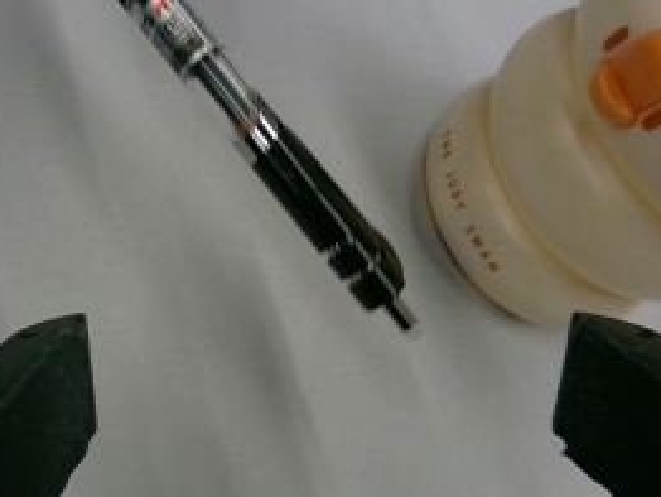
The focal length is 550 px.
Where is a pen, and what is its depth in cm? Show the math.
Location: (346, 240)
Edges: (257, 171), (296, 139)
Span in pixels = √((296 − 257)² + (171 − 139)²) = 50 px
True span ≈ 1.1 cm
Depth = focal length × true span ÷ span in pixels = 550 × 1.1 ÷ 50 = 12.1 cm
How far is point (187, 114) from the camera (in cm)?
17.7
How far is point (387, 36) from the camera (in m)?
0.230
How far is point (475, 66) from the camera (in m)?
0.248
